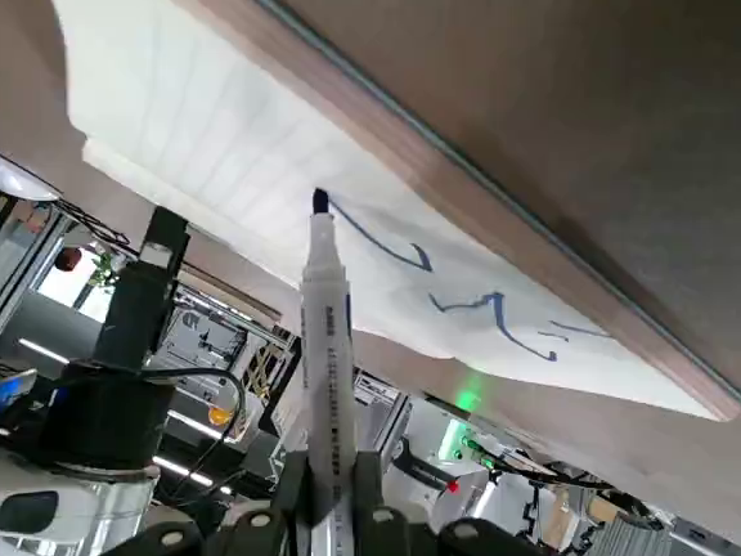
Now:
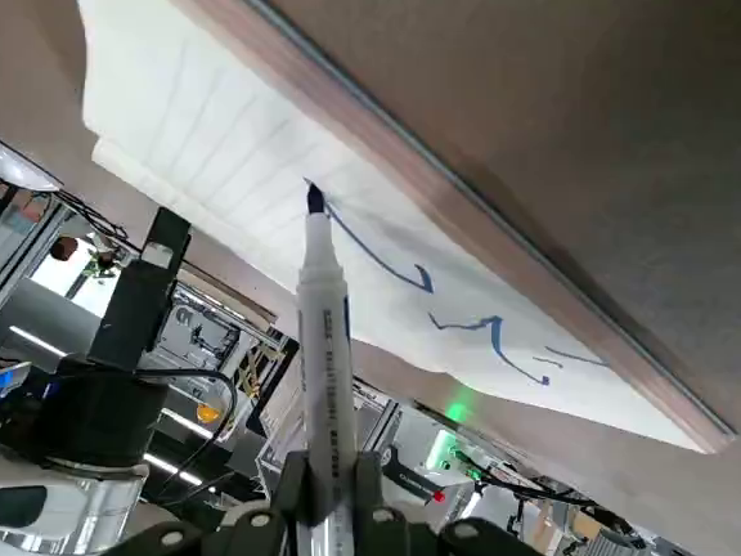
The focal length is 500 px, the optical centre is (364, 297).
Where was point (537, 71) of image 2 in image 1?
[520, 19]
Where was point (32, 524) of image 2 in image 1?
[46, 529]
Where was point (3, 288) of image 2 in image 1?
[9, 302]
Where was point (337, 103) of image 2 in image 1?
[319, 75]
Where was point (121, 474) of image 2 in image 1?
[132, 476]
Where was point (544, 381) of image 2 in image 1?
[551, 357]
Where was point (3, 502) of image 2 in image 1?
[15, 509]
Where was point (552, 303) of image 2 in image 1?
[553, 273]
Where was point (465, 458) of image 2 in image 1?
[477, 447]
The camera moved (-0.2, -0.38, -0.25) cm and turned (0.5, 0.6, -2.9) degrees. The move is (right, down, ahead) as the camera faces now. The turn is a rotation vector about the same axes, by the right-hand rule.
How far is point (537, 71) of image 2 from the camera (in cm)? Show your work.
Match in image 1: (520, 19)
Lens distortion: small
With the camera's turn undone = (520, 19) rotated by (-0.5, -0.6, 2.9) degrees = (527, 34)
Disparity in y = 34 − 71 = -37 px
Pixels from centre = 34 − 297 = -263 px
Depth = (focal length × move down − pixels from centre × move ahead) ÷ disparity = (500 × (-0.38) − (-263) × (-0.25)) ÷ (-37) = (-190 − 65.75) ÷ (-37) = -255.75 ÷ (-37) = 6.9 cm
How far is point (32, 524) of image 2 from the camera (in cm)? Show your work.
Match in image 1: (46, 529)
Lens distortion: small
With the camera's turn undone = (46, 529) rotated by (-0.5, -0.6, 2.9) degrees = (26, 519)
Disparity in x = 26 − 32 = -6 px, too small to triangulate
Depth by eye ≈ 28.1 cm
